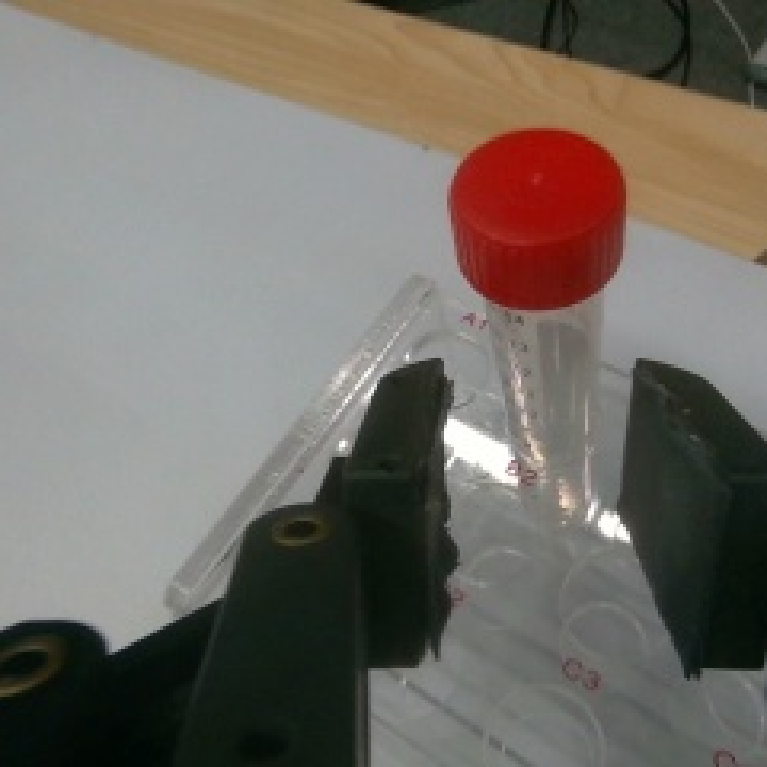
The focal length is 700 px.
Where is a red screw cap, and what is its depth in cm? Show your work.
Location: (538, 183)
Edges: (538, 129), (538, 308)
Size in the image = 308 - 129 = 179 px
Actual size ≈ 2.1 cm
Depth = focal length · actual size / size in the image = 700 · 2.1 / 179 = 8.2 cm
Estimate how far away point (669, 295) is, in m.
0.23
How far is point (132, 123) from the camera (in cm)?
30.2
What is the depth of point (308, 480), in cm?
20.2
